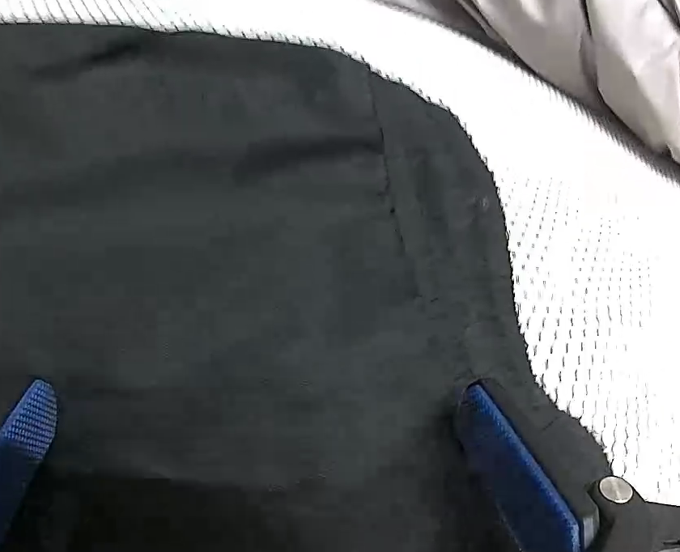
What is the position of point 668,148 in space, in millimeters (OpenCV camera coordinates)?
(327, -115, 397)

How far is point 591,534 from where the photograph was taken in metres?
0.07

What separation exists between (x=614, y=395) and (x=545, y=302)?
65 mm

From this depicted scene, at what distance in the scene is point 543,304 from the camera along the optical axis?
251 mm

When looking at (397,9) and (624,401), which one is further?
(397,9)

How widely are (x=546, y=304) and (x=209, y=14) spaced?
11.75 inches

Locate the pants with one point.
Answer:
[74,215]

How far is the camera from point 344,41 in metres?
0.36

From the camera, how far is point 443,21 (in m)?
0.45

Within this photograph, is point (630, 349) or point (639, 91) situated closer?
point (630, 349)

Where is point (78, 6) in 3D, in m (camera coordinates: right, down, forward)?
(-0.180, -0.193, 0.278)

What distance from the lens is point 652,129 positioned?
39.1 cm

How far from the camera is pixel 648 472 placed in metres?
0.21

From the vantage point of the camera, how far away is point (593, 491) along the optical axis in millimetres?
75

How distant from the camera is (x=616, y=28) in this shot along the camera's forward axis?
1.192ft

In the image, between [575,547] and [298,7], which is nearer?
[575,547]

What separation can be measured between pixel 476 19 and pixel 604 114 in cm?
16.0

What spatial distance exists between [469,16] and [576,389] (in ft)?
1.25
